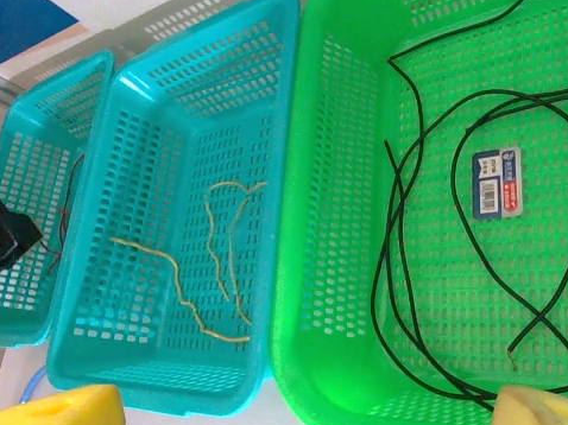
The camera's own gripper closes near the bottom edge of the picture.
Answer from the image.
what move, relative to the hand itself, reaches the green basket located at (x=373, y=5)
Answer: right by 2.2 inches, up by 2.9 inches, forward by 14.9 inches
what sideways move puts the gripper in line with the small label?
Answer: right by 5.6 inches
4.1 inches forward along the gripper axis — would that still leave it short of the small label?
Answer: yes
